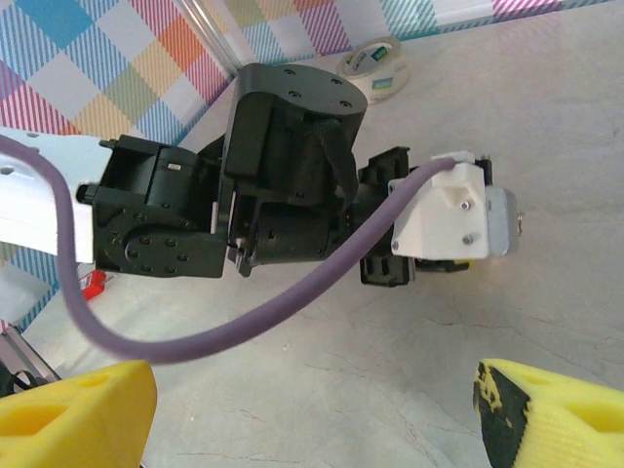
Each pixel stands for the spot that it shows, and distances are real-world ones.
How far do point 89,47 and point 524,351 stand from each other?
0.844 meters

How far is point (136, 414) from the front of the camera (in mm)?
85

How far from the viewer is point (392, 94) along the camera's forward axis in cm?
55.8

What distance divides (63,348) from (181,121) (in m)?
0.543

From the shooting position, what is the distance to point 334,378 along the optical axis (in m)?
0.340

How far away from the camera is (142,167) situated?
227 millimetres

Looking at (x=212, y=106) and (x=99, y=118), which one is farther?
(x=212, y=106)

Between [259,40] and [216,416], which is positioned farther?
[259,40]

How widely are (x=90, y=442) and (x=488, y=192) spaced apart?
8.53 inches

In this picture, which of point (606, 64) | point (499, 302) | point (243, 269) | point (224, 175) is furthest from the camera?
point (606, 64)

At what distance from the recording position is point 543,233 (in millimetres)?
331

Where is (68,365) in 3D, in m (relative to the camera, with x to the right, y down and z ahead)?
(-0.336, 0.183, 0.534)

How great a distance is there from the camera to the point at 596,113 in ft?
1.247

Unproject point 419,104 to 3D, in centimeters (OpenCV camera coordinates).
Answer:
(15.3, -17.8, 51.9)

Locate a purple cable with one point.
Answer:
(292,292)

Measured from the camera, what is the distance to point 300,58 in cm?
82.6

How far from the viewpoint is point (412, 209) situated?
0.248 meters

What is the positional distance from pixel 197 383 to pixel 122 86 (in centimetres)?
64.3
